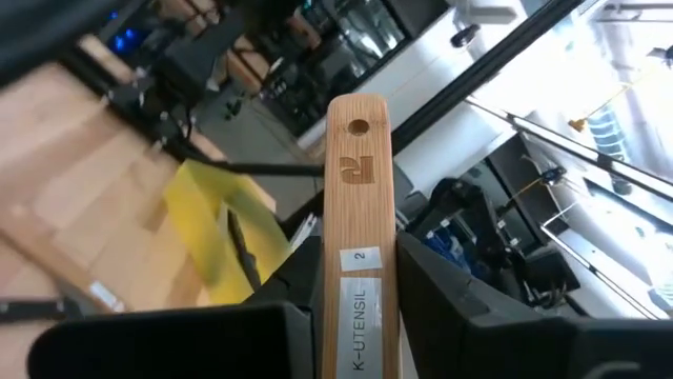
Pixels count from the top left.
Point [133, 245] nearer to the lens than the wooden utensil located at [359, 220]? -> no
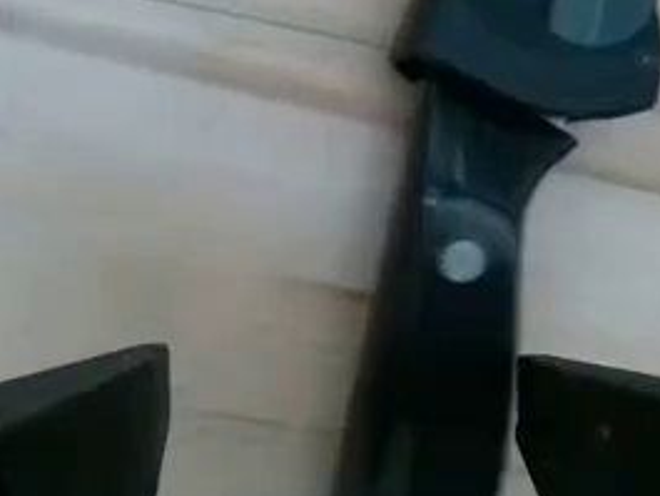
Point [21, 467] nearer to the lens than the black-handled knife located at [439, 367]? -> yes
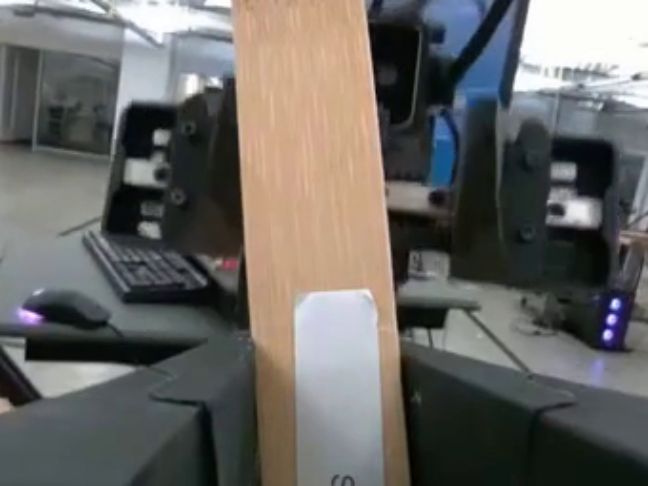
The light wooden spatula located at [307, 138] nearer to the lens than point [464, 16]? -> yes
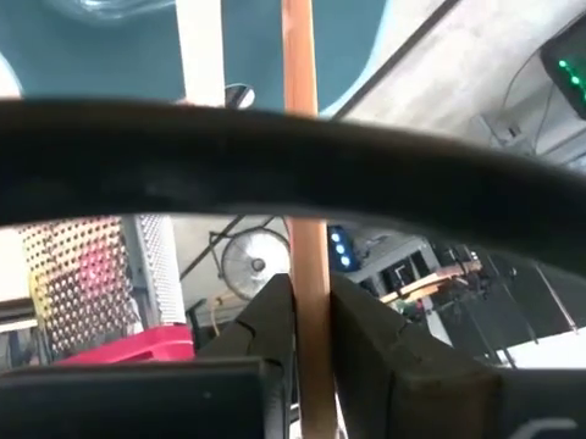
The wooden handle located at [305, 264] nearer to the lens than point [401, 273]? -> yes
